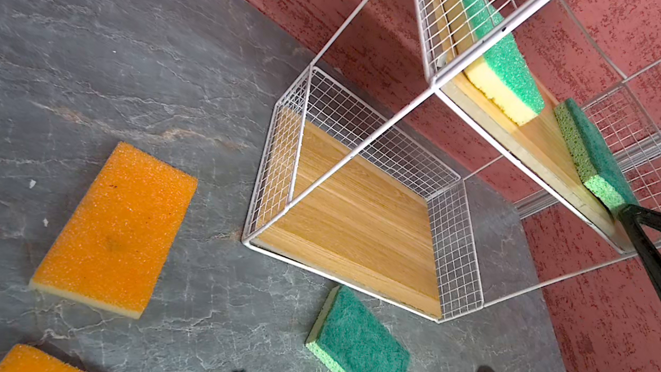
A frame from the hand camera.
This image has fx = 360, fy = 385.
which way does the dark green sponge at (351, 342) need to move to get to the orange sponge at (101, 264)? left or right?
left
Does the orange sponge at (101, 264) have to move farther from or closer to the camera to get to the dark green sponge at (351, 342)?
farther
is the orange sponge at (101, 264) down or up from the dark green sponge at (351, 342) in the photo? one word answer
up
